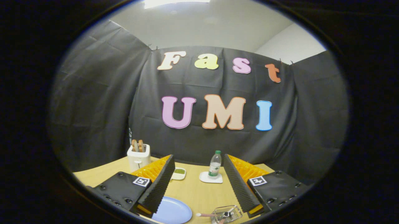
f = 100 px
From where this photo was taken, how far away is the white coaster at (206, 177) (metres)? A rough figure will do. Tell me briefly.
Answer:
The distance between the lens and the white coaster at (206, 177) is 0.52 metres.
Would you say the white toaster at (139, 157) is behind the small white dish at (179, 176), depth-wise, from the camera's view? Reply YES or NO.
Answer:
NO
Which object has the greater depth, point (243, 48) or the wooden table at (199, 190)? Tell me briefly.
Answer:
Of point (243, 48) and the wooden table at (199, 190), the camera is farther from point (243, 48).
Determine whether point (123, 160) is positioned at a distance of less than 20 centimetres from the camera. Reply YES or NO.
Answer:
NO
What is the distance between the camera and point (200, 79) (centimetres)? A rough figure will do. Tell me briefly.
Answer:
The camera sees point (200, 79) at a depth of 82 centimetres.
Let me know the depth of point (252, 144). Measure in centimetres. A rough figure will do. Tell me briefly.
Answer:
Relative to the camera, point (252, 144) sits at a depth of 76 centimetres.
